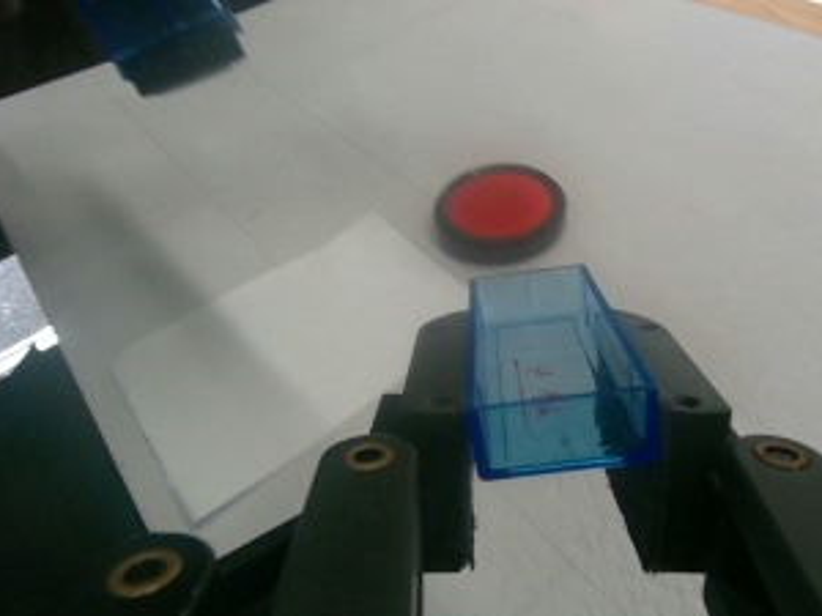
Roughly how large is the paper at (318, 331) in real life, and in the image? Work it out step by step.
True size ≈ 15.0 cm
Endpoints: (152, 442), (428, 259)
Size in pixels = √((428 - 152)² + (442 - 259)²) = 331 px
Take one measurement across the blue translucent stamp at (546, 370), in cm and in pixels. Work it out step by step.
True size ≈ 2.4 cm
Endpoints: (470, 378), (642, 362)
Size in pixels = √((642 - 470)² + (378 - 362)²) = 173 px
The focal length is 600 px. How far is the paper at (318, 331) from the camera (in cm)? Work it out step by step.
Distance = focal length × true size / size in pixels = 600 × 15.0 / 331 = 27.2 cm
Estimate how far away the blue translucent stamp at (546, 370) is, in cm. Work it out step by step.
Distance = focal length × true size / size in pixels = 600 × 2.4 / 173 = 8.3 cm
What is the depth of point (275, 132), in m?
0.40
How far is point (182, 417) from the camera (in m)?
0.26
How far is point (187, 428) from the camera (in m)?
0.25
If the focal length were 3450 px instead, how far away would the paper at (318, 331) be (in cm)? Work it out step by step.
Distance = focal length × true size / size in pixels = 3450 × 15.0 / 331 = 156.3 cm
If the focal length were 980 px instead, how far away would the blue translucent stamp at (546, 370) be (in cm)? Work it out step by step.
Distance = focal length × true size / size in pixels = 980 × 2.4 / 173 = 13.6 cm
